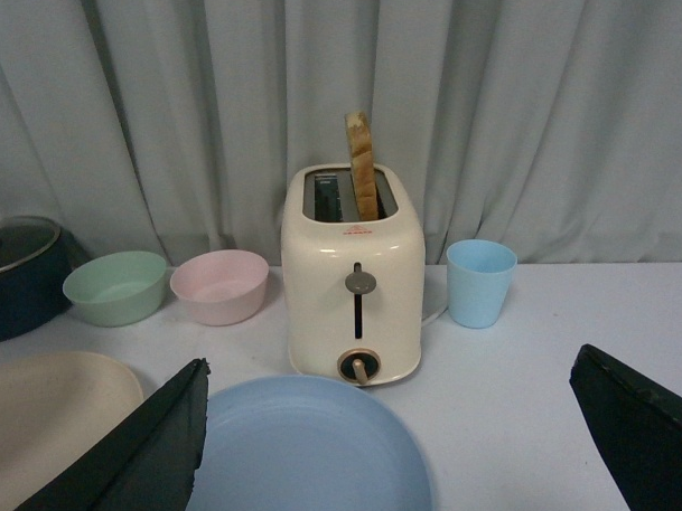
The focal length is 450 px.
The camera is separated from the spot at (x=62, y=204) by 56.5 cm.
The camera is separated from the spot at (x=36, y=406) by 41.4 cm.
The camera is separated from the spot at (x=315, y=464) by 35.8 cm.
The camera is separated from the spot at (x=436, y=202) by 57.3 cm.
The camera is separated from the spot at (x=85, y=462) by 7.1 cm.
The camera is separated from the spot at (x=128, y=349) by 49.2 cm.
